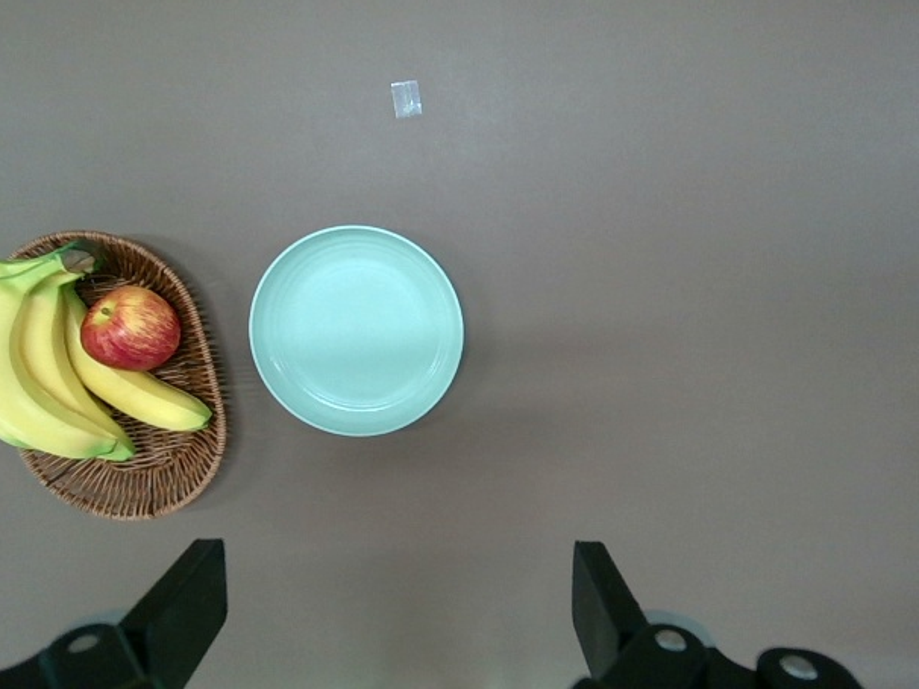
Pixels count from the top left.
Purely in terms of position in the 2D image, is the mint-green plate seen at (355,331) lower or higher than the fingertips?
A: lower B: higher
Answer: B
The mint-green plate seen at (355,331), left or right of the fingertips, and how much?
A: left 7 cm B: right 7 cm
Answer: A
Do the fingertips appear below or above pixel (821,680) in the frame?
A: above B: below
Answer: A
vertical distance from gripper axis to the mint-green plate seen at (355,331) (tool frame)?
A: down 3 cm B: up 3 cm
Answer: B
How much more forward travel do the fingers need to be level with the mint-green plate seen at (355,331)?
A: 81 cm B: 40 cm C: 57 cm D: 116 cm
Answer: B
